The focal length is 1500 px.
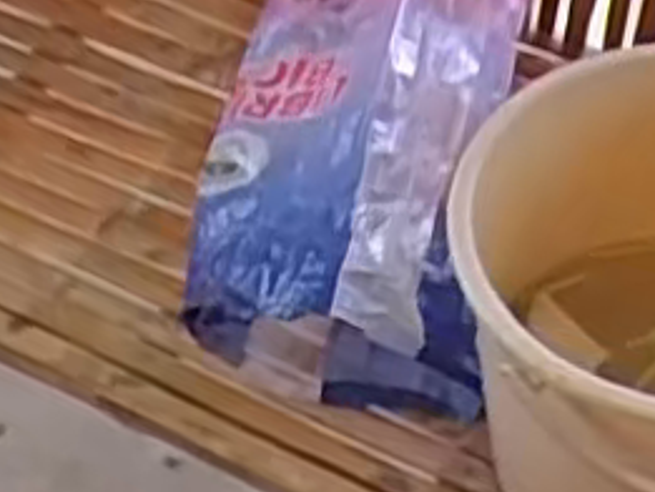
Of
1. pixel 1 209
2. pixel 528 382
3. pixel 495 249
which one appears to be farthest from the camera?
pixel 1 209

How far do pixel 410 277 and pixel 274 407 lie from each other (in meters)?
0.187

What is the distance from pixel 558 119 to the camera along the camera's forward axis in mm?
1049

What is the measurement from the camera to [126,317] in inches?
50.07

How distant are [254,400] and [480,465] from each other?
19.2 centimetres

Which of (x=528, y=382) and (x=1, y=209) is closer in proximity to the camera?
(x=528, y=382)

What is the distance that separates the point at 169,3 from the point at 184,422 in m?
0.495

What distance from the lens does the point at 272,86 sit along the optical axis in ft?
4.120

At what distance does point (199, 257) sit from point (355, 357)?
0.159m

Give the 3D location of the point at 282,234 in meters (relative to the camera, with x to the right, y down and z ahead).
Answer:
(-0.033, -0.008, 1.109)

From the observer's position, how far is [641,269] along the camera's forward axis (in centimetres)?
113.6

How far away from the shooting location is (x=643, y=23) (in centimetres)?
138.3

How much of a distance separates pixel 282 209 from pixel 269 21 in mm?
233

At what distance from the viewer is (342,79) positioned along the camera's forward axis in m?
1.229

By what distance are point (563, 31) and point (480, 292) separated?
1.908ft

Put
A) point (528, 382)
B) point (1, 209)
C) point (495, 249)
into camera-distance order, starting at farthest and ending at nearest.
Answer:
point (1, 209)
point (495, 249)
point (528, 382)

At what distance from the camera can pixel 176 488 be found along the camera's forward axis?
5.299 ft

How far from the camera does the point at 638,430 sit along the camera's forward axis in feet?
2.880

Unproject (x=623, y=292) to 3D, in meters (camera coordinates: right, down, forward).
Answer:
(0.225, 0.035, 1.138)

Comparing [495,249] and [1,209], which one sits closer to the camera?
[495,249]

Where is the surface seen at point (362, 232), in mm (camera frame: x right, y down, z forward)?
(26, -10, 1095)

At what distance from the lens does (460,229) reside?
3.068 feet
